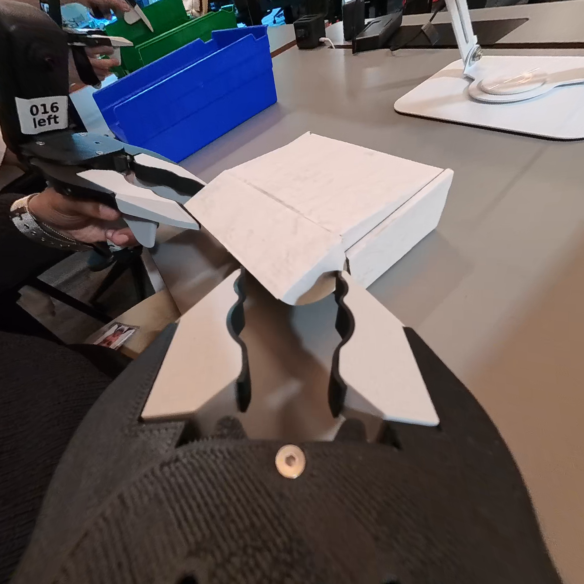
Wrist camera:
At what distance from the camera does the spot at x=522, y=356 appear? In centimeters, please. Return JSON. -> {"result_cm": 14.6}
Say the depth of the spot at x=474, y=315. In centimeters, please. Return JSON. -> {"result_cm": 16.6}
Is it the spot at x=440, y=32 or the spot at x=4, y=64 that's farther from the camera? Return JSON. -> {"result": "spot at x=440, y=32"}
